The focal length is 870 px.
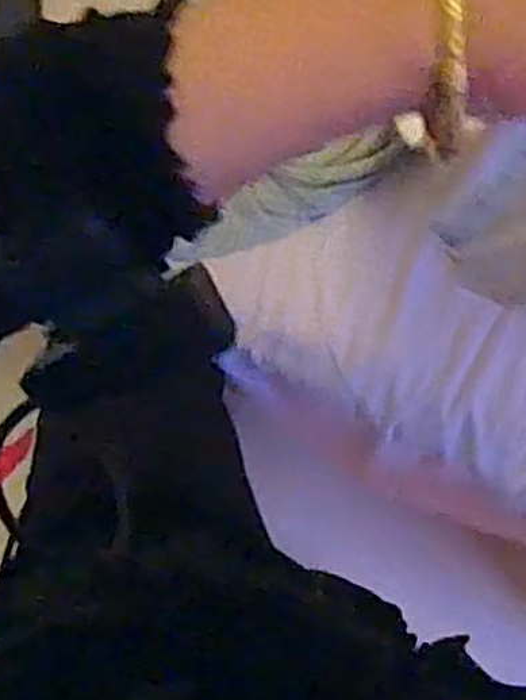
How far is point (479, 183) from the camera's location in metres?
0.31

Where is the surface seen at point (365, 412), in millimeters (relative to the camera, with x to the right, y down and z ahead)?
(78, 48, 643)

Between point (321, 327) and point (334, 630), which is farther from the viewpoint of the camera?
point (321, 327)

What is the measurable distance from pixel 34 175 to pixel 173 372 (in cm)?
18.9

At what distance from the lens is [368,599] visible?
564mm

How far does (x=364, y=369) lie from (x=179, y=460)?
187 mm

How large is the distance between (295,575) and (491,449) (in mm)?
172

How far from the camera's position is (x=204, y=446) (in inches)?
20.18

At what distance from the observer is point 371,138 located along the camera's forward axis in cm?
62.1

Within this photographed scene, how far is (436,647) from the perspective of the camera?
1.817 ft

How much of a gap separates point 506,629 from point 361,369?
0.24 meters

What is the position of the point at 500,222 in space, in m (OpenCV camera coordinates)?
(0.089, -0.047, 0.316)

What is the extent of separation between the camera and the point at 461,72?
0.23 m

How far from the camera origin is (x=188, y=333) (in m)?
0.50

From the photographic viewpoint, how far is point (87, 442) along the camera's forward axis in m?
0.45

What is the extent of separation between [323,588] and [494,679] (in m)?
0.13

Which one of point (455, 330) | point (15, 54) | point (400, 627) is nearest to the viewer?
point (15, 54)

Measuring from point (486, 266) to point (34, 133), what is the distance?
0.17m

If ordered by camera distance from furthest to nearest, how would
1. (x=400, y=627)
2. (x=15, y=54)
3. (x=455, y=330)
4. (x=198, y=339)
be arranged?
1. (x=455, y=330)
2. (x=400, y=627)
3. (x=198, y=339)
4. (x=15, y=54)

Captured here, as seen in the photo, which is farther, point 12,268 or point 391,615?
point 391,615

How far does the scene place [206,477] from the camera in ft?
1.68

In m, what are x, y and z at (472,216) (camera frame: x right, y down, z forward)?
(0.079, -0.049, 0.317)

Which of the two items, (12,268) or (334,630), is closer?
(12,268)
